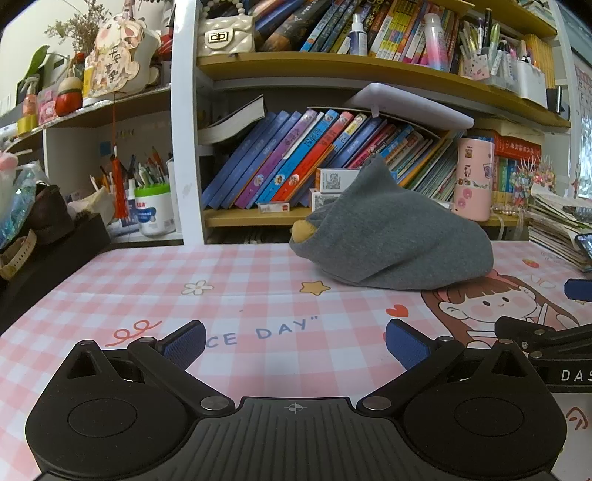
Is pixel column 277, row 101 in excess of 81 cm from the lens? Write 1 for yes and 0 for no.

0

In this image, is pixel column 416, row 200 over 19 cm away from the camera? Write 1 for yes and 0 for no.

1

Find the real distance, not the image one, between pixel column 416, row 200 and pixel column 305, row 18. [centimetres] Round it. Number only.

40

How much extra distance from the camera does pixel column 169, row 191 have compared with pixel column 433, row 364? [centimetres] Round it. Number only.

40

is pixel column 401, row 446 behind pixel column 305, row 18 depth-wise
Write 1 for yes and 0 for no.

0

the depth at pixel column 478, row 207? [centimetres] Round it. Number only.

44

